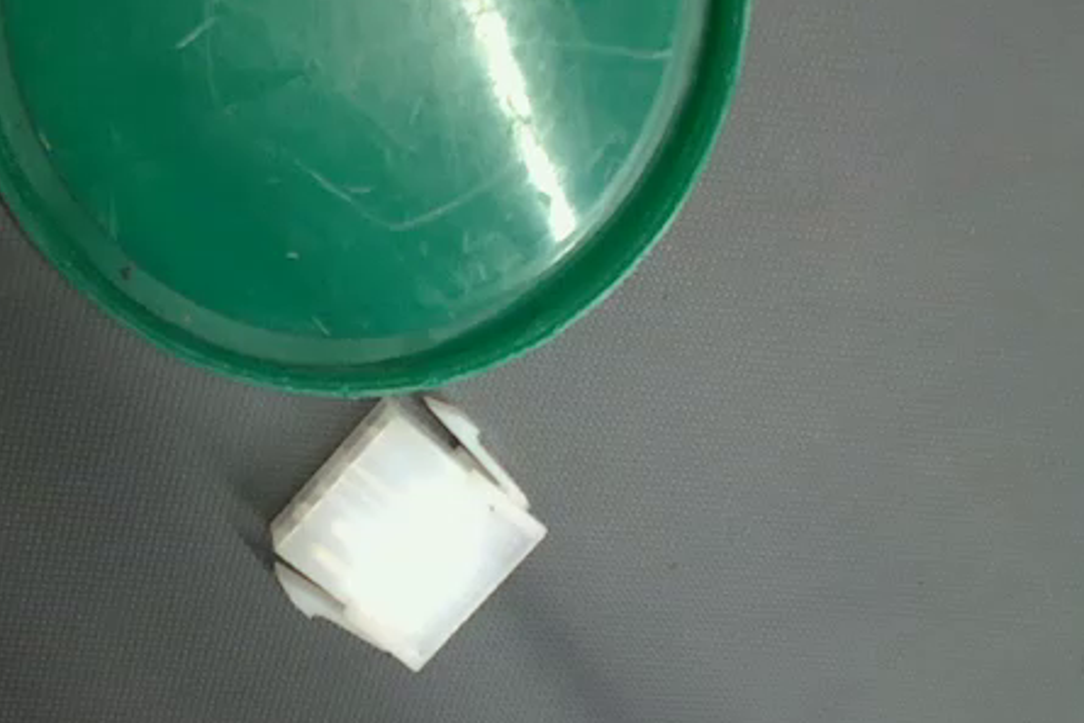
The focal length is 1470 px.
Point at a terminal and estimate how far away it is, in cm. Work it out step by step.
Position in the image: (408, 534)
Edge pixels: (323, 618), (482, 447)
Size in the image = √((482 - 323)² + (618 - 447)²) = 233 px
Real size ≈ 2.9 cm
Distance = focal length × real size / size in the image = 1470 × 2.9 / 233 = 18.3 cm
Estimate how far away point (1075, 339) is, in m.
0.19
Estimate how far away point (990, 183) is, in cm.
18.4
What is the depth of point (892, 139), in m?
0.18
